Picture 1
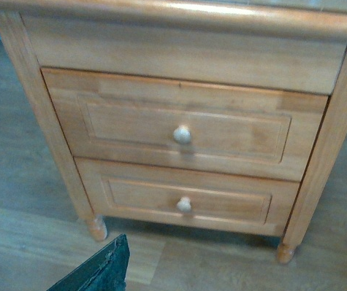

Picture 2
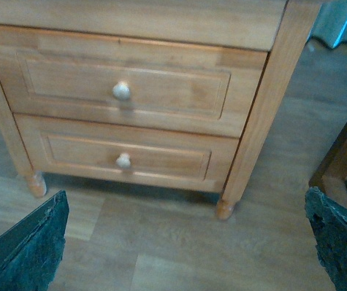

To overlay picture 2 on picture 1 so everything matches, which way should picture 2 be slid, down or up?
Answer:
down
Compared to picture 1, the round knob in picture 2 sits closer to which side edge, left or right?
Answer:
left
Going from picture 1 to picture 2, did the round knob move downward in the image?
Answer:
no
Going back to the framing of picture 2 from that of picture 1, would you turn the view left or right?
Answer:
right
